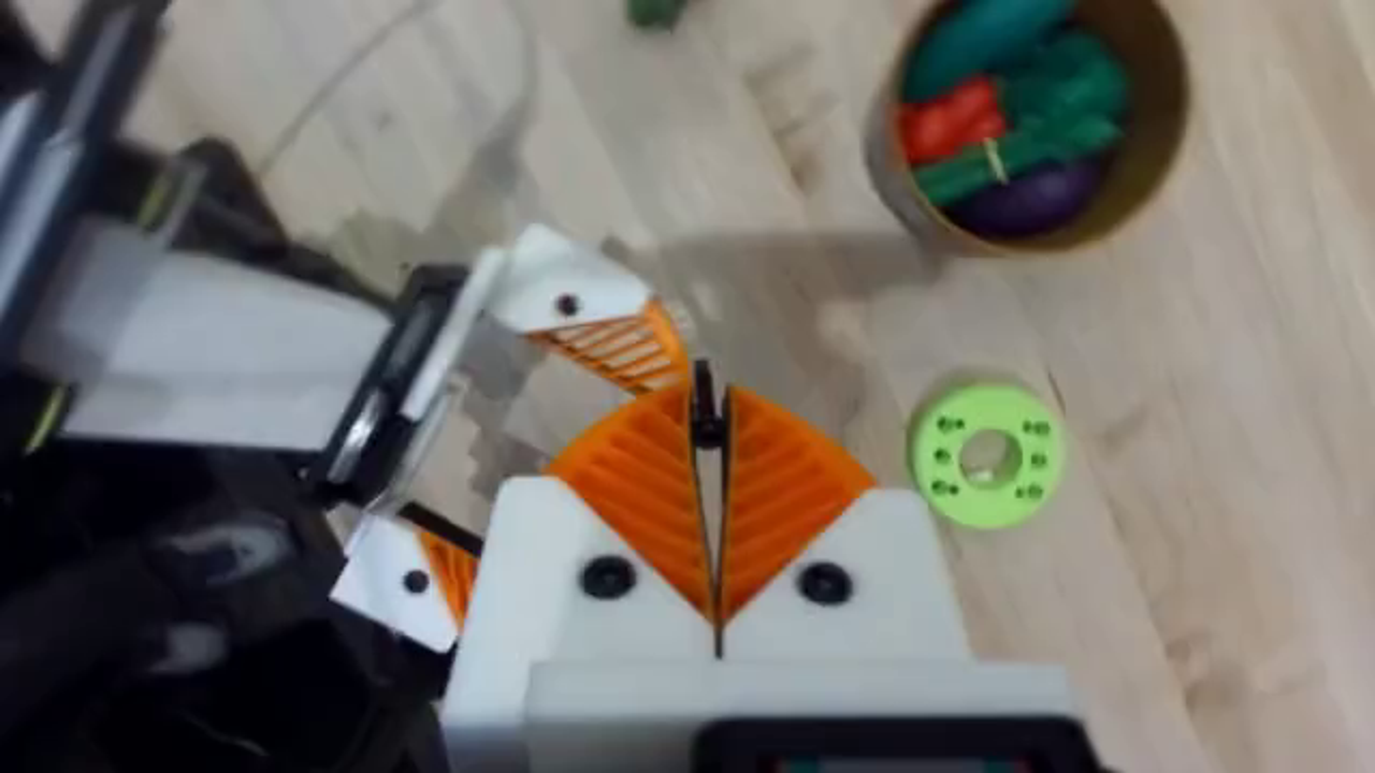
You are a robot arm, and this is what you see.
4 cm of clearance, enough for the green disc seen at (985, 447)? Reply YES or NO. NO
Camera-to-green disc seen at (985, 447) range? 48.1 cm
